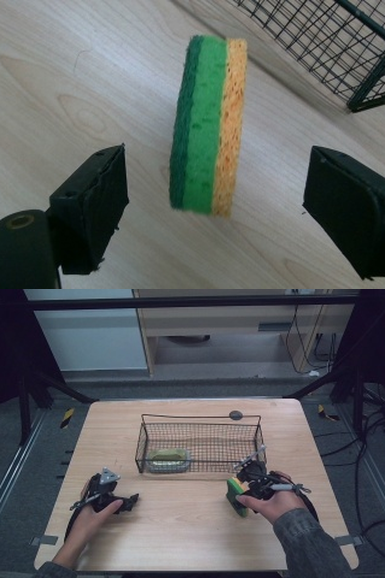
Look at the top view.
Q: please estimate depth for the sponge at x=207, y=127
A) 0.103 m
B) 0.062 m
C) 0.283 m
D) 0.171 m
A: A
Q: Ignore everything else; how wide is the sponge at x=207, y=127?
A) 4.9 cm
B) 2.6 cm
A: B
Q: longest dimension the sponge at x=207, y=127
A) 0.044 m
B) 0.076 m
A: B
